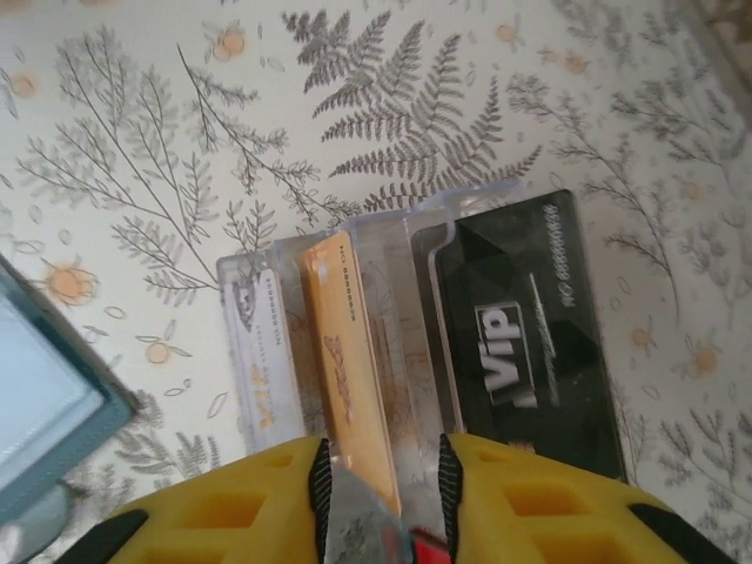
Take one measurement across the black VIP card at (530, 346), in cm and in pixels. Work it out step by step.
Actual span ≈ 4.8 cm
Edges: (445, 363), (599, 334)
Apparent span = sqrt((599 - 445)^2 + (363 - 334)^2) = 157 px
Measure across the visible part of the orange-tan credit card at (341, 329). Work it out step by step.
Actual span ≈ 8.3 cm
Edges: (325, 240), (369, 484)
Apparent span = sqrt((369 - 325)^2 + (484 - 240)^2) = 248 px
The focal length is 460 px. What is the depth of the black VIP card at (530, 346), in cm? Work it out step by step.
Depth = focal length * actual span / apparent span = 460 * 4.8 / 157 = 14.1 cm
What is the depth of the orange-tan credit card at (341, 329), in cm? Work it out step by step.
Depth = focal length * actual span / apparent span = 460 * 8.3 / 248 = 15.4 cm
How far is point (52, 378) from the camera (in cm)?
18.8
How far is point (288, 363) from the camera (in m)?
0.163
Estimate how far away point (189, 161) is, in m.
0.211
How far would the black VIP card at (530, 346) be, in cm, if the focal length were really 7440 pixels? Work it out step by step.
Depth = focal length * actual span / apparent span = 7440 * 4.8 / 157 = 227.5 cm
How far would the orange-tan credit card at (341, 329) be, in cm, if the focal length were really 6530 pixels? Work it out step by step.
Depth = focal length * actual span / apparent span = 6530 * 8.3 / 248 = 218.5 cm
